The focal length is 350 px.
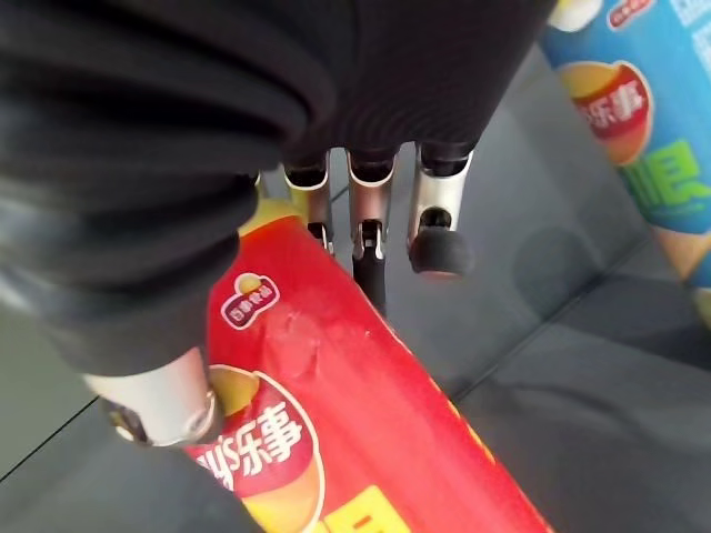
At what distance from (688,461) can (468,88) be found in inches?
9.87

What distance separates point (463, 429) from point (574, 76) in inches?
6.53

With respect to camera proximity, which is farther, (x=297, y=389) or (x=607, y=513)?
(x=607, y=513)

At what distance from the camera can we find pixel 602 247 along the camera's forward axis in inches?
13.88

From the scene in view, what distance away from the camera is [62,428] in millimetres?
299

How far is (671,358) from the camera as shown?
24.8 cm

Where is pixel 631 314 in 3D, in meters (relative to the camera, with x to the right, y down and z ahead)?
(0.253, 0.027, 0.303)

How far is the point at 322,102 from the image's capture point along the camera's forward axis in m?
0.068

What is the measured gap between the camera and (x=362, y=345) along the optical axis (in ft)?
0.346

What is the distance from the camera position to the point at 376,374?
0.104 m

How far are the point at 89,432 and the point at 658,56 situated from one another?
44.0 cm

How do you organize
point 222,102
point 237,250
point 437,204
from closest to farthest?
point 222,102 < point 237,250 < point 437,204

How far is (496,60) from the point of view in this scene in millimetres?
65

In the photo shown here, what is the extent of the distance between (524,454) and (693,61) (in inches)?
10.07

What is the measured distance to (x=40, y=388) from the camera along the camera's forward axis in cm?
29.0

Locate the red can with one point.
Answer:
(367,423)

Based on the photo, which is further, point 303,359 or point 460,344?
point 460,344

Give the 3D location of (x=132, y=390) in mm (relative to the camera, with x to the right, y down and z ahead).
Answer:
(-42, 22, 71)
